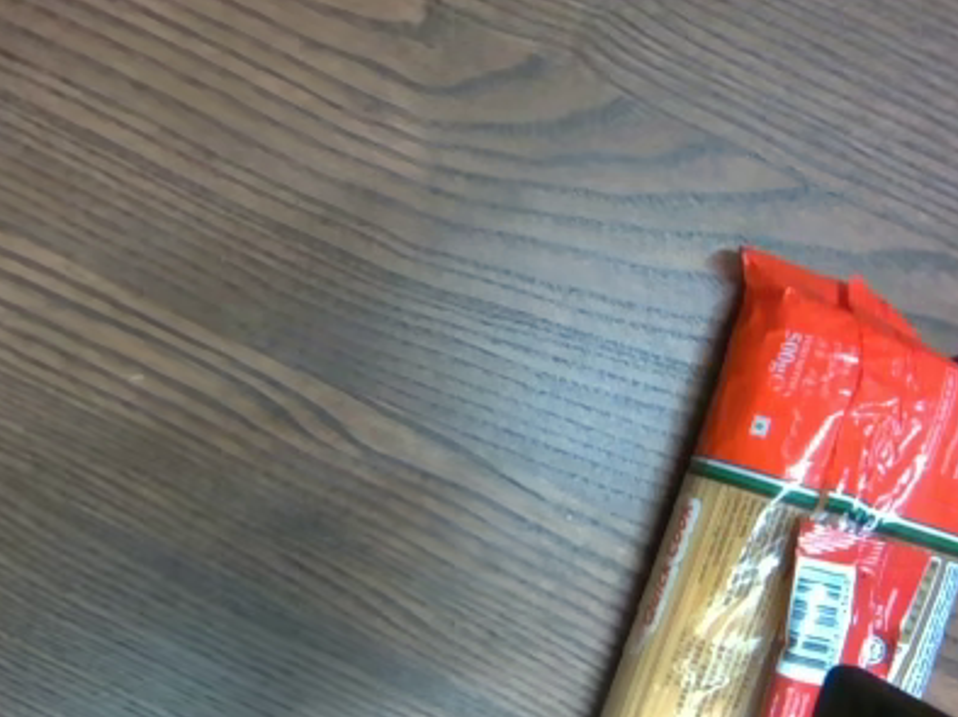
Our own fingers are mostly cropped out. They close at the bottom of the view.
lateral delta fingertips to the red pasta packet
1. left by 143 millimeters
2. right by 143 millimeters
2
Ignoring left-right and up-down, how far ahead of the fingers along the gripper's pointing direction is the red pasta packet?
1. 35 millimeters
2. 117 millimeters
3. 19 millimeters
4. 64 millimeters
2
